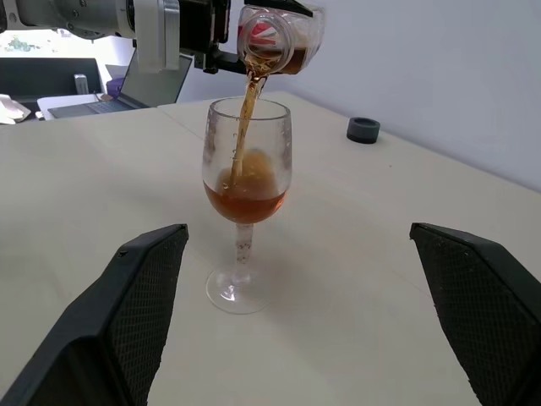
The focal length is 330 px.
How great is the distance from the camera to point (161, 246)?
0.272 ft

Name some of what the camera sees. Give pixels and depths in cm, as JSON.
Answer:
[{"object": "drink", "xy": [246, 202], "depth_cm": 23.9}, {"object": "small dark cap", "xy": [363, 128], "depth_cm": 65.8}]

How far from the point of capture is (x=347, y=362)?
0.850 feet

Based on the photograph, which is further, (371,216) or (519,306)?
(371,216)

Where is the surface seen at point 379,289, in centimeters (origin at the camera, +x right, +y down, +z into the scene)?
(11.0, 8.3, 32.6)

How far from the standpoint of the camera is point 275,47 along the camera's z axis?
0.244 metres

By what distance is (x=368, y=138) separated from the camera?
0.663 meters

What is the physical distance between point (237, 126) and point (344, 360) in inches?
7.71

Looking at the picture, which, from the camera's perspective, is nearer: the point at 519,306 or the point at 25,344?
the point at 519,306

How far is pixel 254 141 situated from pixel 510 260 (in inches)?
6.64

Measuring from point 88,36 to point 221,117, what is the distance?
161mm

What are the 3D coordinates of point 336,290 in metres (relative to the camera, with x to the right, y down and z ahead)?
(0.067, 0.082, 0.322)

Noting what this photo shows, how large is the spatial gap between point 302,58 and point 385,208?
0.270 m

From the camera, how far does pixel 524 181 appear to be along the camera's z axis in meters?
0.551

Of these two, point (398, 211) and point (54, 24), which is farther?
point (398, 211)

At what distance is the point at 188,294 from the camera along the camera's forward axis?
30.3 centimetres

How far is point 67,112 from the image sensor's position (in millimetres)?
1025

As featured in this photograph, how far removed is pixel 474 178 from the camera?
0.561 metres
